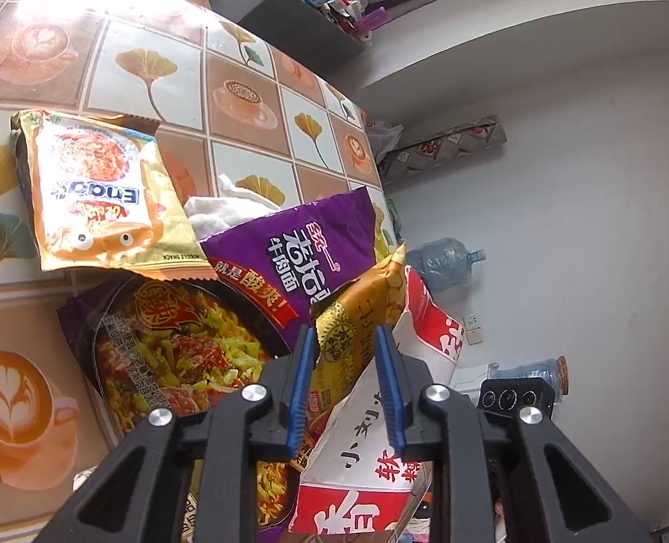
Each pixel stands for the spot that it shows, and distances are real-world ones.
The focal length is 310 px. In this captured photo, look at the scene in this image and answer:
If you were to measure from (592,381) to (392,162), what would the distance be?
68.46 inches

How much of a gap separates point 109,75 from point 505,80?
172.0cm

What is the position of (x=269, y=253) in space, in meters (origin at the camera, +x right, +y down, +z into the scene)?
(-0.033, -0.009, 0.155)

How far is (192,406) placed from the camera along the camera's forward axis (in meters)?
0.120

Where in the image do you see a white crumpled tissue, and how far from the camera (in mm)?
[225,210], 170 mm

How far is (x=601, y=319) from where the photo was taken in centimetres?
119.9

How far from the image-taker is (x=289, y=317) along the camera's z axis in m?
0.155

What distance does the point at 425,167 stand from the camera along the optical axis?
153.4 centimetres

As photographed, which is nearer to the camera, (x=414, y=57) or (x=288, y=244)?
(x=288, y=244)

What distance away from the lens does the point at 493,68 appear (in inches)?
42.51

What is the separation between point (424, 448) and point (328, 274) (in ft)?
0.405

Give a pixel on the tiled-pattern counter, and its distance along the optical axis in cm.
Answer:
(149,75), 15.4 cm

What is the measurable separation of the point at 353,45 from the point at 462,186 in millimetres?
951

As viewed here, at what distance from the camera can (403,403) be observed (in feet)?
0.245

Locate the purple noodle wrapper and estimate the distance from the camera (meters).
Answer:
(285, 250), 0.162 meters

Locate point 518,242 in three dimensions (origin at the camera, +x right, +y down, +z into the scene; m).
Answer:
(0.974, -0.149, 1.431)

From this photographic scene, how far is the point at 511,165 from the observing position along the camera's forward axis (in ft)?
4.549

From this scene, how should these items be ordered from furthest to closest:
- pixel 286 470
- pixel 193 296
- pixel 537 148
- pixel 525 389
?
pixel 537 148 → pixel 525 389 → pixel 286 470 → pixel 193 296

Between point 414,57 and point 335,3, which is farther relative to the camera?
point 414,57

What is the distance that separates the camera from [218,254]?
0.137 m
